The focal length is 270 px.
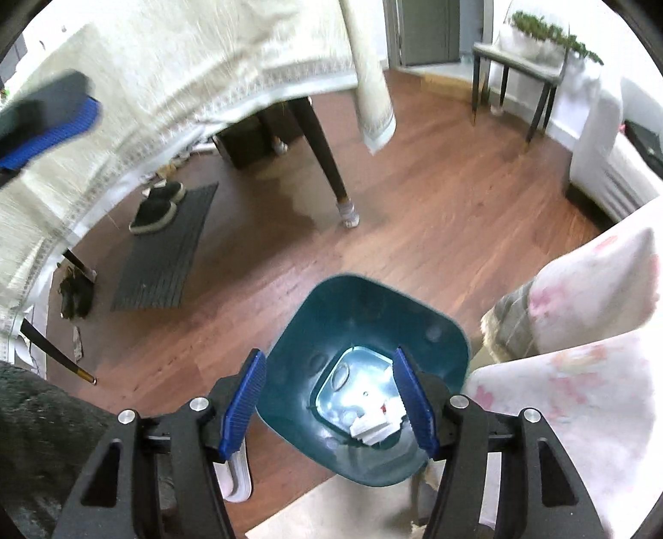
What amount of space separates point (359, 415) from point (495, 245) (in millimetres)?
589

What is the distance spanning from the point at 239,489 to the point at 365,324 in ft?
1.486

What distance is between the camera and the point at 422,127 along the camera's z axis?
103.2 cm

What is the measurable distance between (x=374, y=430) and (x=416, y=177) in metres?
0.779

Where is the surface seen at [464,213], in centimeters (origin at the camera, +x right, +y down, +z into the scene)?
(41.2, -17.9, 73.4)

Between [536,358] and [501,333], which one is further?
[501,333]

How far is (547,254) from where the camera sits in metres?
0.611

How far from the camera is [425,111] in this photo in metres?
1.125

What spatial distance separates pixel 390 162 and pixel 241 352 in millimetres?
801

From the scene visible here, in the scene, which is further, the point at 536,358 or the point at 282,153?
the point at 282,153

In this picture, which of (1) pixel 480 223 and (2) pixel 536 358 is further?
(1) pixel 480 223

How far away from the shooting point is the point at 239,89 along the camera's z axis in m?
0.297

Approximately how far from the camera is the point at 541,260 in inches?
23.85

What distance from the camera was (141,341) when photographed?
64.9cm

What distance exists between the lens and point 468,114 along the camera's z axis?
109.4 cm

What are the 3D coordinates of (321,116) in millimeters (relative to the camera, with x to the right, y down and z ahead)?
(-50, -793, 1198)

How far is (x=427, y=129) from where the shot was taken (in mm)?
1018

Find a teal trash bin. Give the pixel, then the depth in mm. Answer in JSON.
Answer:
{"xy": [325, 319], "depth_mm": 416}
